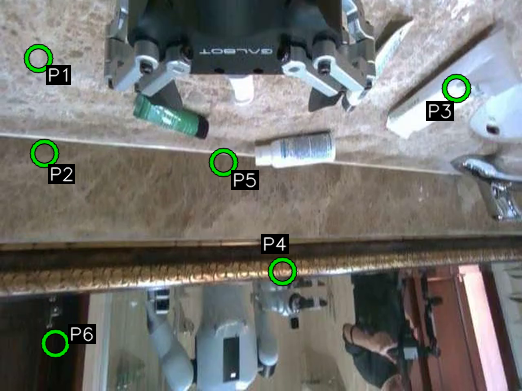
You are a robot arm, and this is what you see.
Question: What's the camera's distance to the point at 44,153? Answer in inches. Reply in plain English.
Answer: Looking through the camera, the point at 44,153 is about 15.9 inches away.

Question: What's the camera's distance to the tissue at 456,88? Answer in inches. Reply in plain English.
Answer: The distance from the camera to the tissue at 456,88 is 13.1 inches.

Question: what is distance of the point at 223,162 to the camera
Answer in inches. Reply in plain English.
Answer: The image puts the point at 223,162 at a depth of 19.5 inches.

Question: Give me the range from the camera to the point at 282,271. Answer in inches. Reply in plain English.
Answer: The point at 282,271 is at a depth of 18.7 inches.

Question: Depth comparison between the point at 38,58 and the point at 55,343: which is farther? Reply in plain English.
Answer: Of the point at 38,58 and the point at 55,343, the one with the larger depth is the point at 55,343.

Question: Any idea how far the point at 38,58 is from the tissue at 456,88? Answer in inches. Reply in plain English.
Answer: Measured point to point, the point at 38,58 and the tissue at 456,88 are 19.4 inches apart.

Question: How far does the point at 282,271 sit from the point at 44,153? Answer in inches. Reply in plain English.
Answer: The estimated distance from the point at 282,271 to the point at 44,153 is 16.1 inches.

